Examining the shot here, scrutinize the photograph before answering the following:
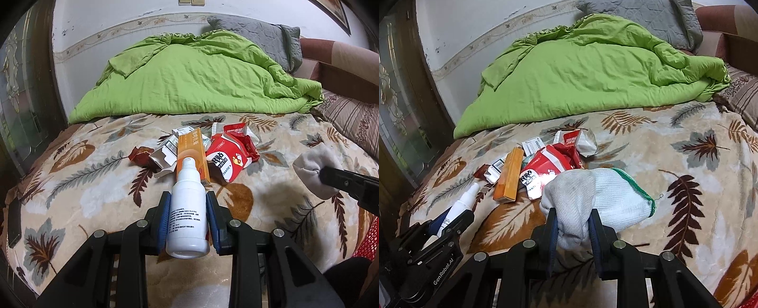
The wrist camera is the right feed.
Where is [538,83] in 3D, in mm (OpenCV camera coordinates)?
(-119, -279, 581)

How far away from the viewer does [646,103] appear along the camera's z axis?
0.464 m

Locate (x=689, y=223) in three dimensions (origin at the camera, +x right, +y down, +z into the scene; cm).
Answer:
(15.5, 8.3, 14.9)

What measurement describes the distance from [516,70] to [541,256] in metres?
0.722

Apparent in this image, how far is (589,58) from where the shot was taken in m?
0.576

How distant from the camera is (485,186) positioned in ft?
1.090

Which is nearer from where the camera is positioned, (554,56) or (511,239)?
(511,239)

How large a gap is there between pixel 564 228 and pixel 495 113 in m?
0.629

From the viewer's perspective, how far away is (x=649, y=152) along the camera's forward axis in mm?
282

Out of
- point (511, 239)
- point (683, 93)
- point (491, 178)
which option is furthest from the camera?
point (683, 93)

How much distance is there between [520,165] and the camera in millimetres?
293

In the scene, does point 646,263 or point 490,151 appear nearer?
point 646,263

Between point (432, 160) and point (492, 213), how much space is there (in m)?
0.990

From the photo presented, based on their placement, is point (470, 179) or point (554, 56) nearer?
point (470, 179)

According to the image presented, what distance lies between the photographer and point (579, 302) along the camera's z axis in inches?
4.67

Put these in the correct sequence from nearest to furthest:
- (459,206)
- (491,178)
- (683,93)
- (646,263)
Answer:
(646,263), (459,206), (491,178), (683,93)

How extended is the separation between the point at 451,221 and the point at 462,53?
120.3cm

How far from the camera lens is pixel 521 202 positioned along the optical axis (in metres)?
0.268

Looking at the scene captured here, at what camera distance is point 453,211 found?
0.157 meters

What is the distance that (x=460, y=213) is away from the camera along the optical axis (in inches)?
6.28

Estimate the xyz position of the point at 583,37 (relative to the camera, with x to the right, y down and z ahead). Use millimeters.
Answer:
(68, -573, 641)

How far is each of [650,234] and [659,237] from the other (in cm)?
1.3

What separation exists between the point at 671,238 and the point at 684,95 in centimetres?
50.4
